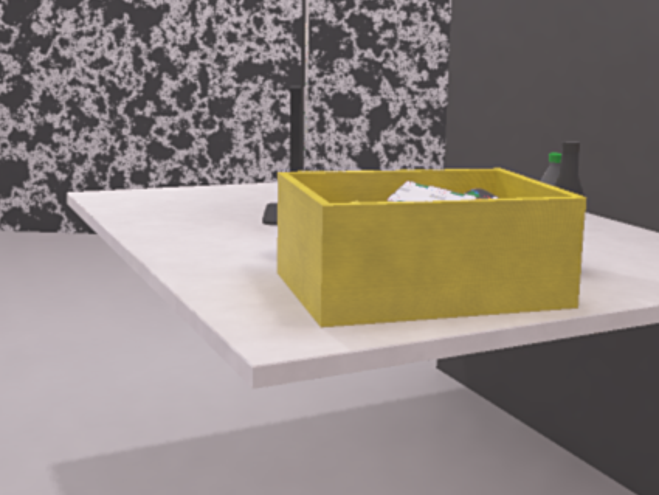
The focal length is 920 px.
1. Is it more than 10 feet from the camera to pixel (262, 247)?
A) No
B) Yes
A
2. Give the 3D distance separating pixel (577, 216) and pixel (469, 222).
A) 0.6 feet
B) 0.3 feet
A
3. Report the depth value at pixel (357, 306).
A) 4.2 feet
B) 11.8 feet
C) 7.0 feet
A
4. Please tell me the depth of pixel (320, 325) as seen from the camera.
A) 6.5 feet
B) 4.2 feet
B
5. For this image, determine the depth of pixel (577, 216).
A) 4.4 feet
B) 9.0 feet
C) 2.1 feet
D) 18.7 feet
A
